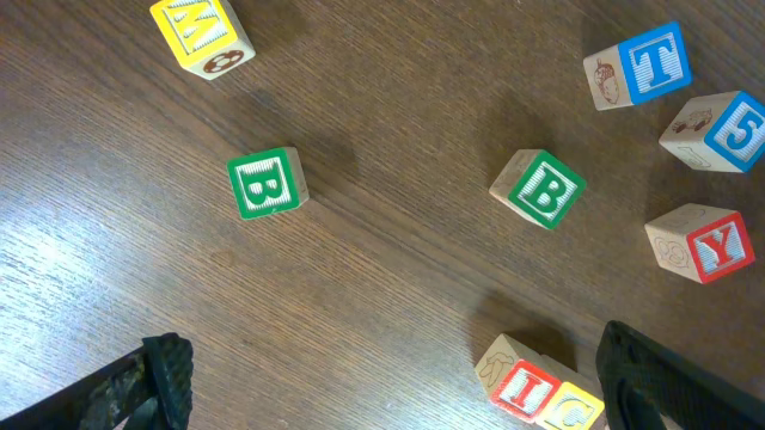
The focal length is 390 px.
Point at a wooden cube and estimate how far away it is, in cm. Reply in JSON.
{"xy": [699, 238], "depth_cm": 19.9}
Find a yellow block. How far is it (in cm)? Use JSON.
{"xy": [575, 407], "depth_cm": 21.2}
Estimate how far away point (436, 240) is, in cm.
22.5
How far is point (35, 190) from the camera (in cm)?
21.4
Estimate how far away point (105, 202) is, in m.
0.22
